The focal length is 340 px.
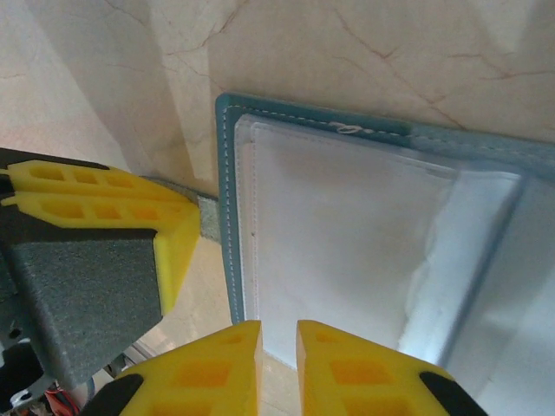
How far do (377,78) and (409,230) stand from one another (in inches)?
1.44

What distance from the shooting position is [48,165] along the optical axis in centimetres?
11.5

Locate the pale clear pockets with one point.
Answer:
[347, 234]

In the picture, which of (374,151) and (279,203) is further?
(279,203)

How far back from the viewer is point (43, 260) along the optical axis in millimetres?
82

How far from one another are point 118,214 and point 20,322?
0.126 ft

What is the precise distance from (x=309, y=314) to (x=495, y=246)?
61 millimetres

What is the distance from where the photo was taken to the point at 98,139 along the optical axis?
0.164 meters

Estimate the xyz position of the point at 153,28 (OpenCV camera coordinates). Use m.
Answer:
(-0.040, -0.060, 0.112)

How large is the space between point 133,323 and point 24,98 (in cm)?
15.9

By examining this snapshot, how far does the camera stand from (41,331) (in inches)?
3.59

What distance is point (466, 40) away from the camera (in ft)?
0.220

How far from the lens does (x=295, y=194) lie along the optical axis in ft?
0.321

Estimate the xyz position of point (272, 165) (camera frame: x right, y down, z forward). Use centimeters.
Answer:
(0.0, -1.3, 9.9)

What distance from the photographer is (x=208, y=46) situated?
0.103 meters

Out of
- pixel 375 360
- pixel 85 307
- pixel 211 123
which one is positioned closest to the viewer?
pixel 375 360

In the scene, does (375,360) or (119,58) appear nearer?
(375,360)

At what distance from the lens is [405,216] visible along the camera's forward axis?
8.0 cm
